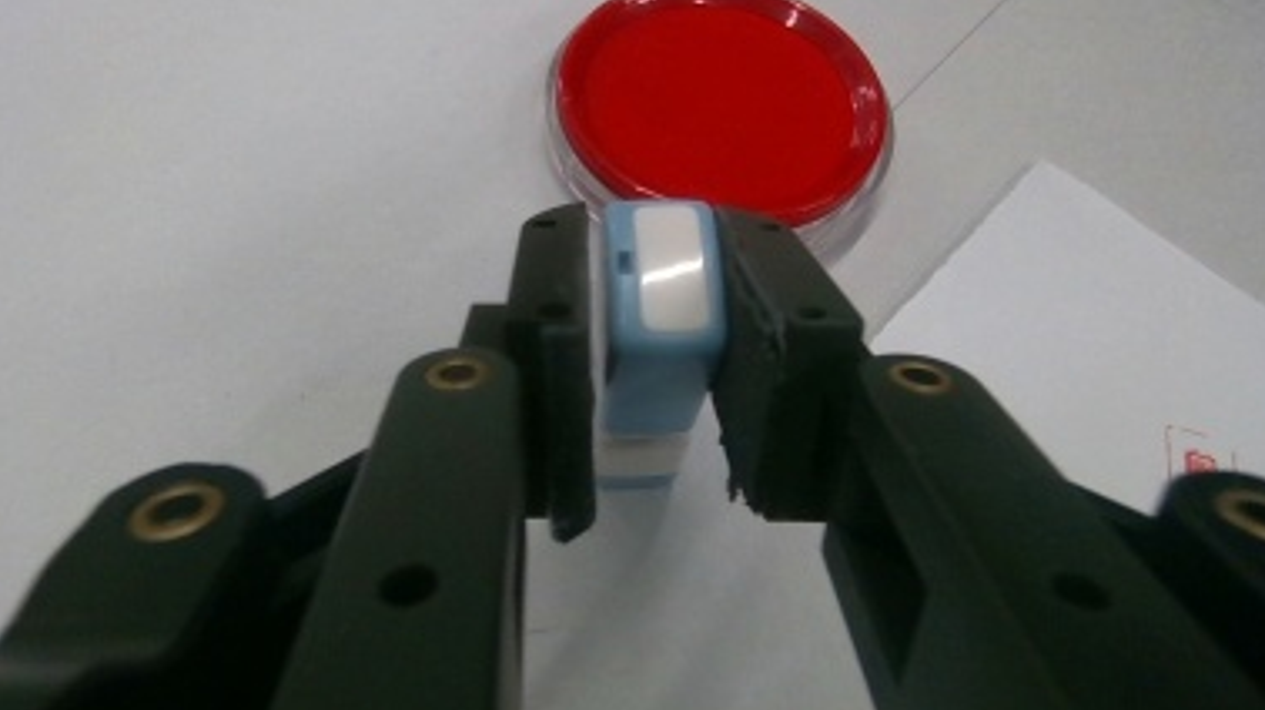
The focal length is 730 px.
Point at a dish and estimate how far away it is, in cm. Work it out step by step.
Pixel: (724, 95)
Opposite edges: (561, 67), (884, 124)
Apparent size = √((884 − 561)² + (124 − 67)²) = 328 px
Real size ≈ 7.4 cm
Depth = focal length × real size / apparent size = 730 × 7.4 / 328 = 16.5 cm
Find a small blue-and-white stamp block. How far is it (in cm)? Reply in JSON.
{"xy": [660, 316], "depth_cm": 9.6}
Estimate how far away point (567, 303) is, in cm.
8.6
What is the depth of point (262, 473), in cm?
13.2
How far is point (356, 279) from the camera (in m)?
0.152
